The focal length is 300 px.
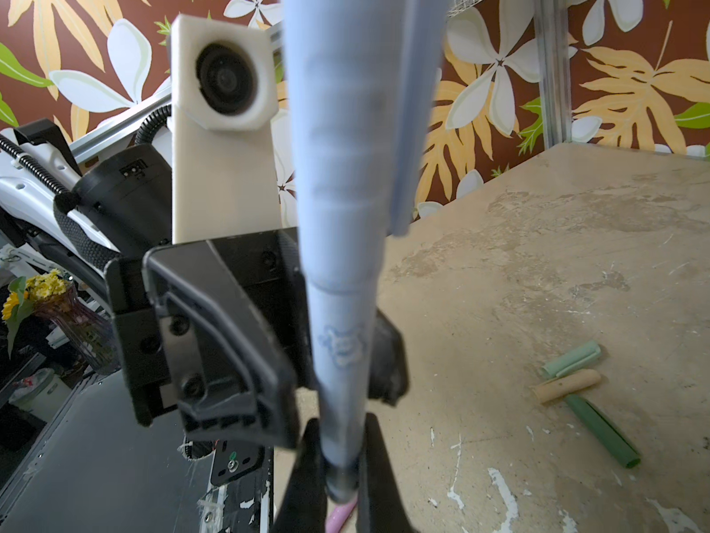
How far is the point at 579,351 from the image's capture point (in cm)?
31.6

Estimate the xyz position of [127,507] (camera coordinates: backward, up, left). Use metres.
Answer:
(-0.391, -0.310, 0.314)

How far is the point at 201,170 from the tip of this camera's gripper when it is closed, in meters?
0.107

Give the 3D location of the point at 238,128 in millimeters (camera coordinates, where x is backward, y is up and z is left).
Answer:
(-112, 50, 45)

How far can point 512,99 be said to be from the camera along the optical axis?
666 mm

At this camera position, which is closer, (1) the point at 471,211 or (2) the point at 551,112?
(1) the point at 471,211

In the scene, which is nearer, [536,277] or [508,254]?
[536,277]

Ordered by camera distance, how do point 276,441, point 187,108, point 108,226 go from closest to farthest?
point 276,441 < point 187,108 < point 108,226

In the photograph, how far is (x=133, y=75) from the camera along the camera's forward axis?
47.4 centimetres

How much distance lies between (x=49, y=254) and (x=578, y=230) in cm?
67.9

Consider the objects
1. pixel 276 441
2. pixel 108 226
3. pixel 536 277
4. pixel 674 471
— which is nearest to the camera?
pixel 276 441

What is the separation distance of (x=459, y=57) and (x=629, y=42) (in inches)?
10.19

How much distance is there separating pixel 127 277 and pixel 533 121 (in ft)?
2.704

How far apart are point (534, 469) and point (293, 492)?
0.284 meters

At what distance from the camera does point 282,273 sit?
0.424 feet

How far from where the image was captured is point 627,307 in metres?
0.344

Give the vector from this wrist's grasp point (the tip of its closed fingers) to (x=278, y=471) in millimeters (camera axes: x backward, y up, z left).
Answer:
(-258, -178, 84)

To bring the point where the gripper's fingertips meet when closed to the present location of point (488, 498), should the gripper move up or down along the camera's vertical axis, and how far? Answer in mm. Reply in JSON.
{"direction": "down", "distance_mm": 133}

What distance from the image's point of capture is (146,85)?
0.484m

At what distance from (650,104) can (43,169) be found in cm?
83.9

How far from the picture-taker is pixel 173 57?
0.311 feet

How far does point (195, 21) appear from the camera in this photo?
93 mm

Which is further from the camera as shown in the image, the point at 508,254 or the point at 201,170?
the point at 508,254

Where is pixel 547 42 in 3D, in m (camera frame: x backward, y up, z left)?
(-0.618, 0.413, -0.376)

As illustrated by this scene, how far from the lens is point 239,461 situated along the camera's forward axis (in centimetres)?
37.3

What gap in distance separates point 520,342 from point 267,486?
331 millimetres

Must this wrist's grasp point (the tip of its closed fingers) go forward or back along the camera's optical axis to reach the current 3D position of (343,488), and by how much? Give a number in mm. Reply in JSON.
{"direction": "back", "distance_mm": 28}
